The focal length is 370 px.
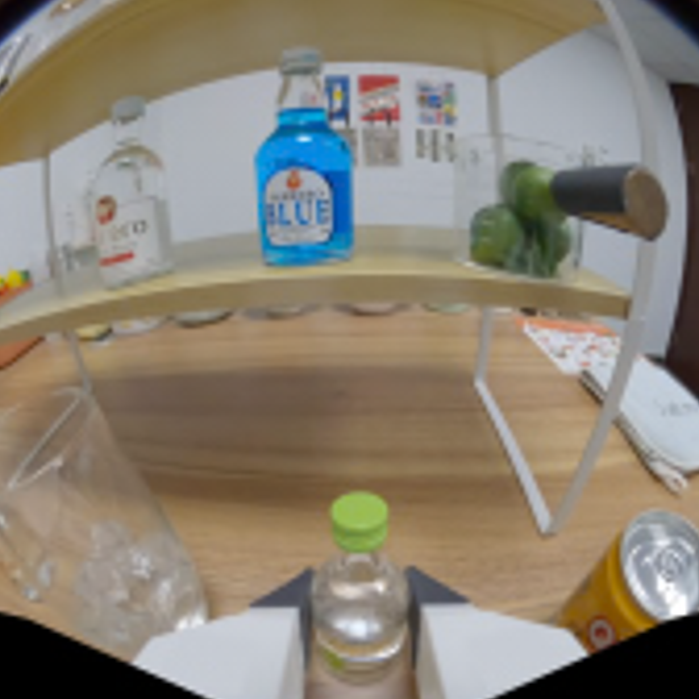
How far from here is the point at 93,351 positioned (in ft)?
1.657

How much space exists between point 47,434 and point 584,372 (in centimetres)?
46.3

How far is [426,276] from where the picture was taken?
124 mm

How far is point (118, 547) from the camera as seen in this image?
3.29 inches

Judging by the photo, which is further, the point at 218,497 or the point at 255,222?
the point at 255,222

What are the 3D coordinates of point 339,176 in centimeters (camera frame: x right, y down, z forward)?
(-0.4, -6.7, 12.9)

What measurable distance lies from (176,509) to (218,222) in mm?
1908

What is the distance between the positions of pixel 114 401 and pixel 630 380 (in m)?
0.603

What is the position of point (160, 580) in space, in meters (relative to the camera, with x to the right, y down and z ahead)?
(-0.071, 0.082, 0.100)

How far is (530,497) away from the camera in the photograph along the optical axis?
21.6 centimetres

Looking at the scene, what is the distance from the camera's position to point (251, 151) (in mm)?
1680

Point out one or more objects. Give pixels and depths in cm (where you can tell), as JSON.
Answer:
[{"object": "dark cylinder", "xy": [613, 197], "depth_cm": 6.7}, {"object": "yellow drink can", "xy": [638, 576]}, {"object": "green cap", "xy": [359, 522]}, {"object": "empty clear glass", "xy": [68, 513]}, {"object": "blue-liquid bottle", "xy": [305, 164], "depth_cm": 12.2}, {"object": "white shelf leg", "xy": [509, 443], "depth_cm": 27.0}]

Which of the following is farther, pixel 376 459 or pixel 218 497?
pixel 376 459

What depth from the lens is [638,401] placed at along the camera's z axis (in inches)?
11.35

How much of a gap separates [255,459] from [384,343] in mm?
249

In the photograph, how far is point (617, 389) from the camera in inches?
5.30

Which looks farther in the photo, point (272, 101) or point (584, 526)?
point (272, 101)

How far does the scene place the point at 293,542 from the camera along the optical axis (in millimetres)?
196
